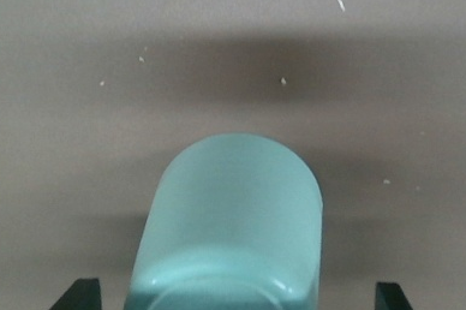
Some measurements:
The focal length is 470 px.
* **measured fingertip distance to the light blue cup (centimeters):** 4
